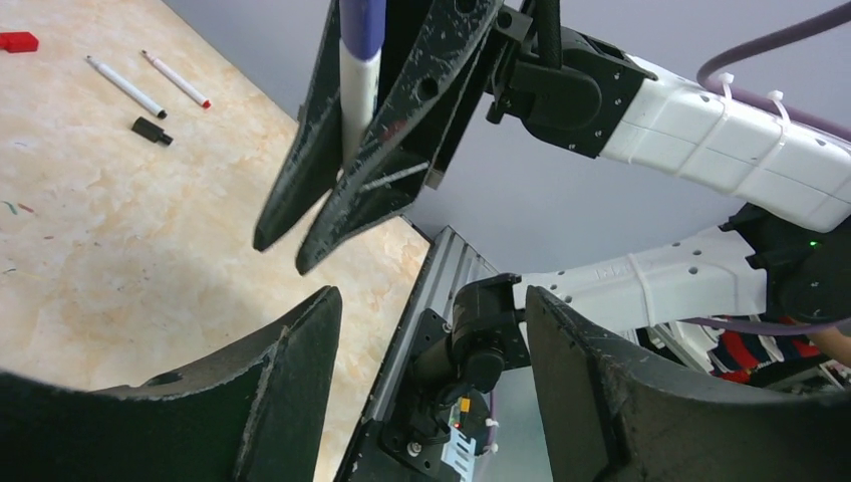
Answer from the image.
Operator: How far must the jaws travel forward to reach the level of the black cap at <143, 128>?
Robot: I'd say 0.268 m.
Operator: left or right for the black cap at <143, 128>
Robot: That's left.
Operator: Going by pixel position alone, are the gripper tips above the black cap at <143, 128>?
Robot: No.
